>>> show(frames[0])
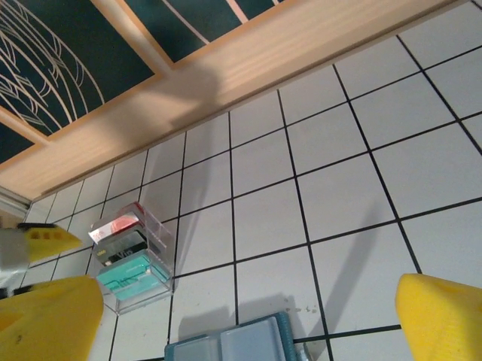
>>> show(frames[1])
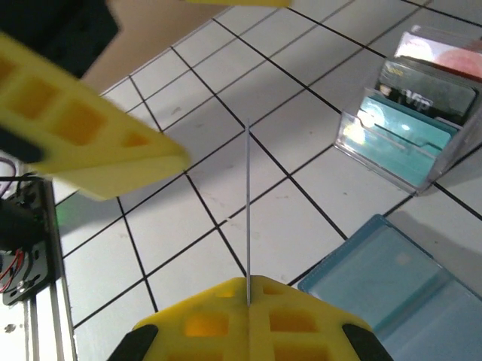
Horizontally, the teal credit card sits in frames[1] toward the right.
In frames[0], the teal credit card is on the left.
